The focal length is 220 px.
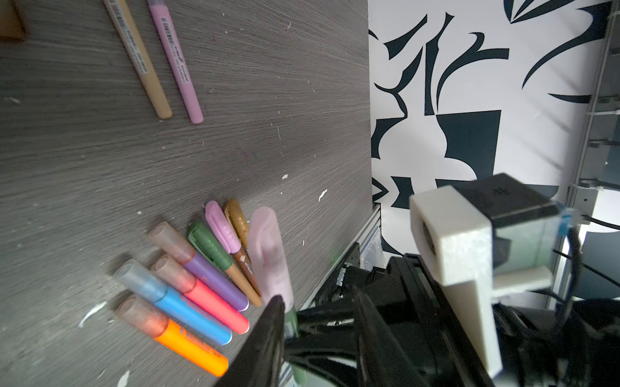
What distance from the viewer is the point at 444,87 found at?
1.797ft

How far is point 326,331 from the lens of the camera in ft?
0.42

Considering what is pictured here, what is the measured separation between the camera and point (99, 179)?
145 mm

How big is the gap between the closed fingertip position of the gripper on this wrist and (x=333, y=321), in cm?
5.8

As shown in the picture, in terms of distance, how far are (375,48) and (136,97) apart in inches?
23.92

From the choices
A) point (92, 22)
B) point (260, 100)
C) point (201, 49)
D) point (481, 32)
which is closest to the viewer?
point (92, 22)

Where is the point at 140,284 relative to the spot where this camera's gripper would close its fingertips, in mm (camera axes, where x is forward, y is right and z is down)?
(64, -129, 18)

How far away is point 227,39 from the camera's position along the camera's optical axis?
0.22 meters

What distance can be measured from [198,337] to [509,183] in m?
0.27

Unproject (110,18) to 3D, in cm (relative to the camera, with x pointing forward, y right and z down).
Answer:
(14.3, -13.8, -10.3)

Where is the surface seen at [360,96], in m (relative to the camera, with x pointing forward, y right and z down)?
(0.524, 0.102, -0.198)

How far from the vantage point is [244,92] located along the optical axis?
23.9cm

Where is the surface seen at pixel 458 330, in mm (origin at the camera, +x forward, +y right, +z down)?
(121, 78, 76)

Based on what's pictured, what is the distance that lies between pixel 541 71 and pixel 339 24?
1.432ft

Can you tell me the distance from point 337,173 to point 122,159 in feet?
1.12

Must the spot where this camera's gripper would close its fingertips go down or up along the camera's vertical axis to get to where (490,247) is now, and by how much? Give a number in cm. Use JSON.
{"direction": "up", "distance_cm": 2.9}

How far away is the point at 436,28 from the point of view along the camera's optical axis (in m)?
0.53

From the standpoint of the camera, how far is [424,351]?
11.1 centimetres

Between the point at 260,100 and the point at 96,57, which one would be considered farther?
the point at 260,100

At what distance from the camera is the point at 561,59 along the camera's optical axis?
436mm

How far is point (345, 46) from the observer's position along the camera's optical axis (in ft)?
1.44

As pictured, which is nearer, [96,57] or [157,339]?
[96,57]

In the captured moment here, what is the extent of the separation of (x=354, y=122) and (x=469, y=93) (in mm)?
292

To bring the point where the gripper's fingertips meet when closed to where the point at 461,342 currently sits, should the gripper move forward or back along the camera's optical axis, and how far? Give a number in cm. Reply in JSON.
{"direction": "forward", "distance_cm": 2.3}

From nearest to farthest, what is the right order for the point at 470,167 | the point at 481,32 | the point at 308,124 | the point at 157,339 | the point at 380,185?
the point at 157,339 < the point at 308,124 < the point at 481,32 < the point at 470,167 < the point at 380,185

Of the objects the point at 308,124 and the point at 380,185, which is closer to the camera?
the point at 308,124

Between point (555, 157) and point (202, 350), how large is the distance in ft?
2.37
